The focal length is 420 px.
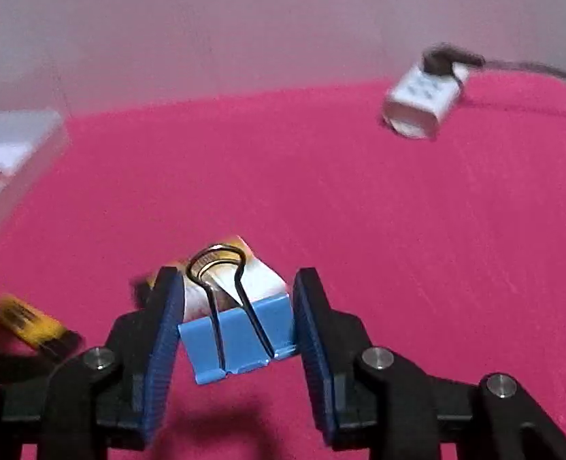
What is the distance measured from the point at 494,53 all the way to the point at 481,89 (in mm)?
66

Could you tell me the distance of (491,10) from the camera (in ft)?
1.299

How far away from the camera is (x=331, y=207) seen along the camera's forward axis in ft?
1.018

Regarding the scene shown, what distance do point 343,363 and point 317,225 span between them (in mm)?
220

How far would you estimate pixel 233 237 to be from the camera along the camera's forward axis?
28.1 centimetres

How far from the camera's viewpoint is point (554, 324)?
21.4 cm

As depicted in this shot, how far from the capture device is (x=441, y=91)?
0.366 m

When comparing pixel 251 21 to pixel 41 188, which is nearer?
pixel 41 188

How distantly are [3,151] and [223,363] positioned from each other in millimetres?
462

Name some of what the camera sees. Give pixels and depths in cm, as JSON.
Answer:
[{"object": "blue binder clip", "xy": [237, 340], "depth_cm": 10.9}]

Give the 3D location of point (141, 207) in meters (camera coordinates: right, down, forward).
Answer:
(-0.115, -0.017, 0.330)

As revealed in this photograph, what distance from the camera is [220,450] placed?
7.49 inches

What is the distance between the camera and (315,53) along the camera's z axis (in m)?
0.431

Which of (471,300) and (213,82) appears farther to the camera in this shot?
(213,82)

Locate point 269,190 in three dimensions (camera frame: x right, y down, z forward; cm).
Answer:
(-1.1, -3.2, 33.3)

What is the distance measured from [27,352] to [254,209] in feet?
0.635

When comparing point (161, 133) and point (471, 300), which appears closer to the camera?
point (471, 300)

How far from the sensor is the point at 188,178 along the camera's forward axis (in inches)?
13.90
